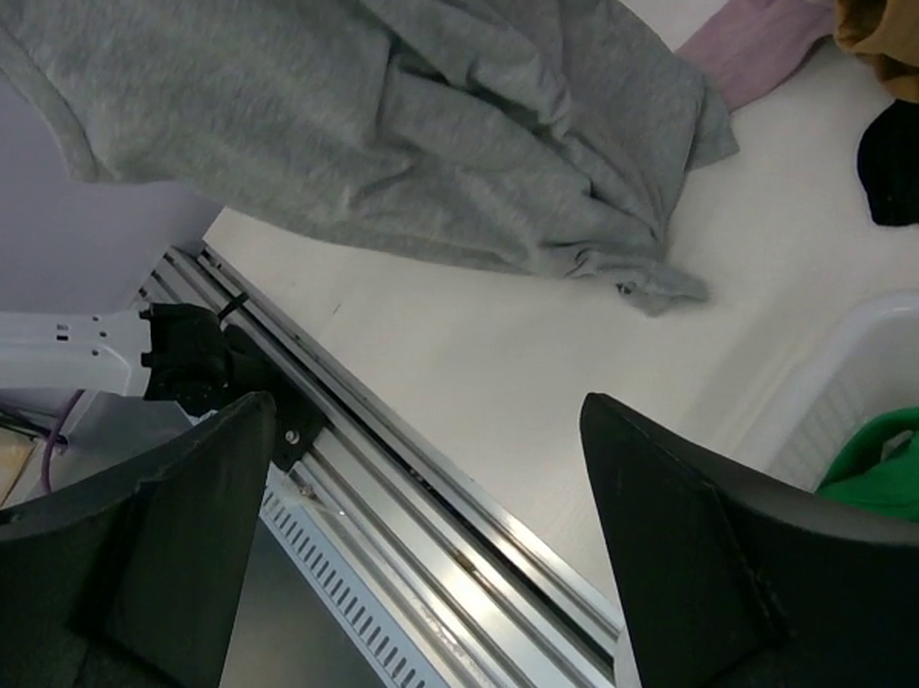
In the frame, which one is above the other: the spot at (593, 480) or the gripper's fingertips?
In the frame, the gripper's fingertips are above the spot at (593, 480).
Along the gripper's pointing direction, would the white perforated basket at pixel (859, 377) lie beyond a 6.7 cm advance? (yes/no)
yes
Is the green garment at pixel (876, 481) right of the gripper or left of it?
That's right.
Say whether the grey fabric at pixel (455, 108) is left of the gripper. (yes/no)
no
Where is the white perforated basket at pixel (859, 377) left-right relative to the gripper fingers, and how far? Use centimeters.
23.0 cm to the right to line up with the white perforated basket at pixel (859, 377).
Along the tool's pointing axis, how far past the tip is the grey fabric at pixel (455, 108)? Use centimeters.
25.0 cm forward.
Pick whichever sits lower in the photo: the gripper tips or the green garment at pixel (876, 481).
In the photo, the green garment at pixel (876, 481) appears lower than the gripper tips.
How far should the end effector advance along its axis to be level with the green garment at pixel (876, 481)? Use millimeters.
61 mm or so.
